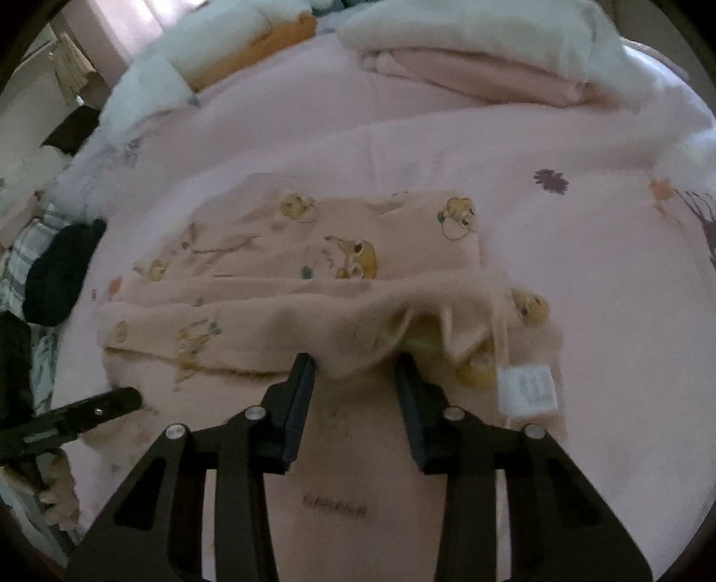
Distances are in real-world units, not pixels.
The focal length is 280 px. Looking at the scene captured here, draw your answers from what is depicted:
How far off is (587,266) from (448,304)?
0.09m

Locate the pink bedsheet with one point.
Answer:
[604, 314]

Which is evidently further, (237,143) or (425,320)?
(237,143)

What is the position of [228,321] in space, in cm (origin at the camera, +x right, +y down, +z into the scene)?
(-8.1, 1.8, 15.8)

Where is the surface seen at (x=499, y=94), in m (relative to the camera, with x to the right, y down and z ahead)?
(0.119, -0.166, 0.164)

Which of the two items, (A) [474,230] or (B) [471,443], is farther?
(A) [474,230]

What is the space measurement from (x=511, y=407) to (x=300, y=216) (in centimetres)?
17.4

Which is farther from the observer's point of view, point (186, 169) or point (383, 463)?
point (186, 169)

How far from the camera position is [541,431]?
64 mm

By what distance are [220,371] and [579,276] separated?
217 mm

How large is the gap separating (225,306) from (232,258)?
1.86 inches

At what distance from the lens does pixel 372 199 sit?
172 mm

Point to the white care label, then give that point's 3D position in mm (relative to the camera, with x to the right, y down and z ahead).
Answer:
(528, 387), at (71, 40, 94)

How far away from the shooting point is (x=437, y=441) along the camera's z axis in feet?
0.23

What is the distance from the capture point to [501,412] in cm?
9.3

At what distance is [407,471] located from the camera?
100mm

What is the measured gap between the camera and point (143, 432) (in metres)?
0.15

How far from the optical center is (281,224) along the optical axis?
192 millimetres

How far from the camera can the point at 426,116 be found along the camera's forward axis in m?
0.18
